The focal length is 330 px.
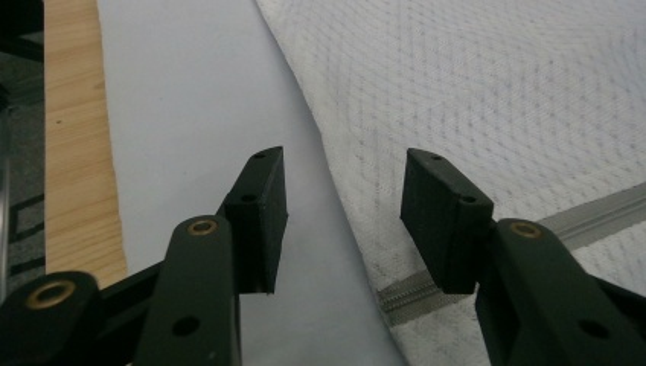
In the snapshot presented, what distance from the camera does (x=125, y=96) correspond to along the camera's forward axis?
154 millimetres

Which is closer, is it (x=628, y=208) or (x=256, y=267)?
(x=256, y=267)

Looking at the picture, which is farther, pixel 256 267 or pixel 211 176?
pixel 211 176

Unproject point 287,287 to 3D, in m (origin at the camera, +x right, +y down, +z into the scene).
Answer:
(-0.012, 0.035, 0.112)

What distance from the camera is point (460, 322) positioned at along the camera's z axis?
0.321 feet

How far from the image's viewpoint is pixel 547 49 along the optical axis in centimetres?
15.6

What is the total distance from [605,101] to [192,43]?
0.638ft

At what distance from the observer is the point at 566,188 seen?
5.05 inches

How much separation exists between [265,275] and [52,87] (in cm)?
16.3

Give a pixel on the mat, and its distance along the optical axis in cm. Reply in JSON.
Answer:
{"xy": [192, 112], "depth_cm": 14.7}

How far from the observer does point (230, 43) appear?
166 mm

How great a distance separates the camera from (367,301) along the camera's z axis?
110mm

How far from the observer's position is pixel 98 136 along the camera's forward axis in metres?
0.150

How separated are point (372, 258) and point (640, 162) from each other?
0.117m

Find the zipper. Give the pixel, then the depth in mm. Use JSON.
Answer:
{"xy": [585, 218], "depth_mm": 113}

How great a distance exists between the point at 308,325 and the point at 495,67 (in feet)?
0.453

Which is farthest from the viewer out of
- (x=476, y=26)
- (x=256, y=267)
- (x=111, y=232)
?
(x=476, y=26)

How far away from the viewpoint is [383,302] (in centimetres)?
10.9

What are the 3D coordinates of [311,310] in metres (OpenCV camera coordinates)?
(-0.004, 0.042, 0.108)
